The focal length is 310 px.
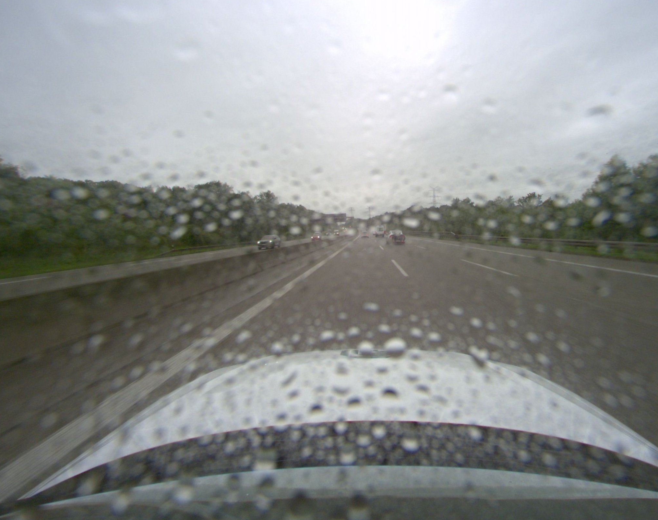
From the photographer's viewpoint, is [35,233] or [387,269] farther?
[35,233]

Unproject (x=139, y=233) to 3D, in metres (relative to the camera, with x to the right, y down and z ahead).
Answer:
(-22.82, -3.40, 41.12)

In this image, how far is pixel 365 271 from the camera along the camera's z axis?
12093mm

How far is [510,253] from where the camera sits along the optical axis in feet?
58.5

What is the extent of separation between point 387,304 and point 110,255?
36.2 meters

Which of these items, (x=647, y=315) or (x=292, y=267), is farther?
(x=292, y=267)

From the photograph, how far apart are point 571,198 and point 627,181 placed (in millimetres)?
13859

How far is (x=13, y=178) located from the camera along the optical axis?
37543 mm

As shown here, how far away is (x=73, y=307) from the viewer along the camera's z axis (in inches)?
210

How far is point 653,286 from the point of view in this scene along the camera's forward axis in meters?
6.98

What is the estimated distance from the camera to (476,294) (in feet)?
23.4

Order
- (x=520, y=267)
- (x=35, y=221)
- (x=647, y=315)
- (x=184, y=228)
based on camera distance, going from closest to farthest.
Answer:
1. (x=647, y=315)
2. (x=520, y=267)
3. (x=35, y=221)
4. (x=184, y=228)

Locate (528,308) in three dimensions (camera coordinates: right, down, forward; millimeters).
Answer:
(3850, 920, 5756)

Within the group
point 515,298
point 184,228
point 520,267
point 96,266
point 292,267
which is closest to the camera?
point 515,298

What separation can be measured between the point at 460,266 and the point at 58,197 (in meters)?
46.7

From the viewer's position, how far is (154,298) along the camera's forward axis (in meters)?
7.11

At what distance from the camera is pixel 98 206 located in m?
41.4

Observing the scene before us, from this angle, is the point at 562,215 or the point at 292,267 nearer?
the point at 292,267

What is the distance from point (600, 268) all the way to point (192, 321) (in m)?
12.9

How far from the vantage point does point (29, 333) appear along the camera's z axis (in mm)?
4742

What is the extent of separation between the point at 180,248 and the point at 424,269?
138 feet

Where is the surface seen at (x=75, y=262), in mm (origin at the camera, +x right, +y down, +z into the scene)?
(-21772, 16, 30130)

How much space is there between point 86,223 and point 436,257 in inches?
1545
